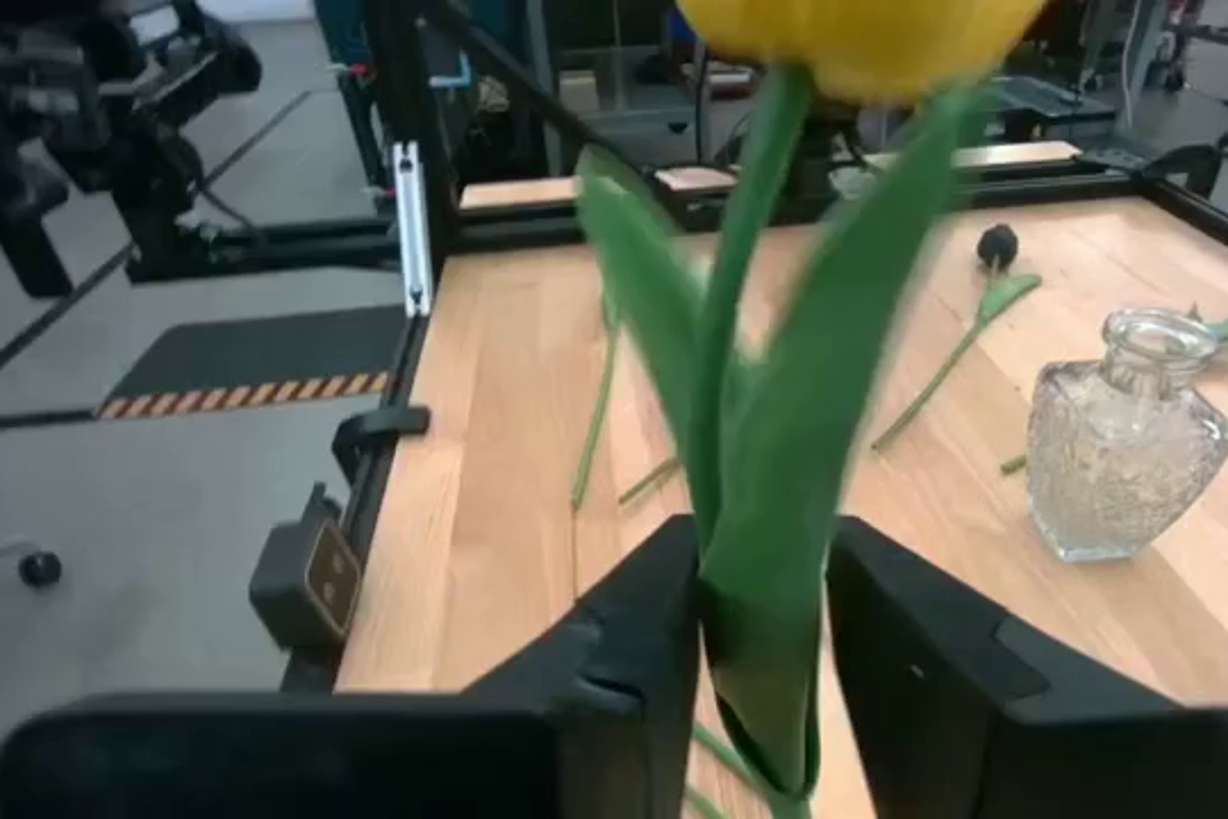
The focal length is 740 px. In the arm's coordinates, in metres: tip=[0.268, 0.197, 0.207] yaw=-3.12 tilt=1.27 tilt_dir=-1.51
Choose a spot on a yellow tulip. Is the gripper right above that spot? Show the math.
Yellow tulip: pixel (881, 48)
Going straight down, the gripper lands at: (770, 539)
Error right in the picture ~ 0.013 m
Error up in the picture ~ -0.005 m (as if seen from straight overhead; perspective puts the point's pixel above the landing spot)
Picture right, in the arm's axes = (cos(yaw), sin(yaw)) = (cos(-3.12), sin(-3.12)) = (-1.000, -0.022)
Picture up, in the arm's axes = (-sin(yaw), cos(yaw)) = (0.022, -1.000)
Move = error right * picture right + error up * picture up = 0.013 * (-1.000, -0.022) + (-0.005) * (0.022, -1.000) = (-0.013, 0.005) m
Target = tip + move = (0.268, 0.197) + (-0.013, 0.005) = (0.255, 0.202) m
Distance to move = sqrt((-0.013)**2 + 0.005**2) = 0.014 m
Lined up (within 0.02 m)? 0.014 < 0.02, so yes
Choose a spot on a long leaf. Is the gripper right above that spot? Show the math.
Long leaf: pixel (794, 424)
Going straight down, the gripper lands at: (770, 539)
Error right in the picture ~ 0.004 m
Error up in the picture ~ -0.016 m (as if seen from straight overhead; perspective puts the point's pixel above the landing spot)
Picture right, in the arm's axes = (cos(yaw), sin(yaw)) = (cos(-3.12), sin(-3.12)) = (-1.000, -0.022)
Picture up, in the arm's axes = (-sin(yaw), cos(yaw)) = (0.022, -1.000)
Move = error right * picture right + error up * picture up = 0.004 * (-1.000, -0.022) + (-0.016) * (0.022, -1.000) = (-0.004, 0.016) m
Target = tip + move = (0.268, 0.197) + (-0.004, 0.016) = (0.264, 0.213) m
Distance to move = sqrt((-0.004)**2 + 0.016**2) = 0.016 m
Lined up (within 0.02 m)? 0.016 < 0.02, so yes
